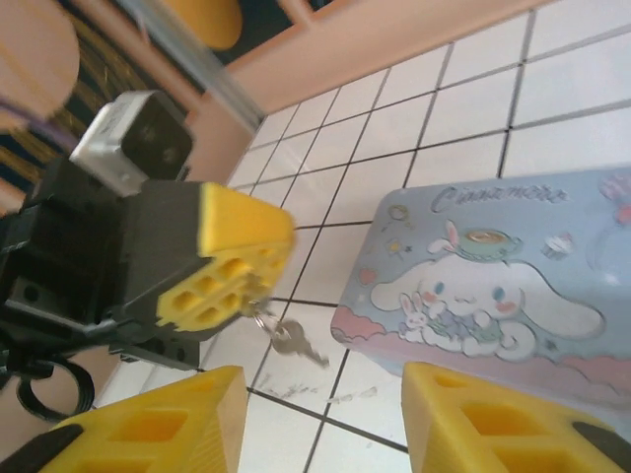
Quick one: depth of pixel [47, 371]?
around 17.6 cm
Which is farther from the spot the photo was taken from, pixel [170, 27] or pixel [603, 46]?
pixel [170, 27]
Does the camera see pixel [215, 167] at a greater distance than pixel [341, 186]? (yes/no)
yes
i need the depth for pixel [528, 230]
around 21.8 cm
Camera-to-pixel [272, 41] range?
around 68.9 cm
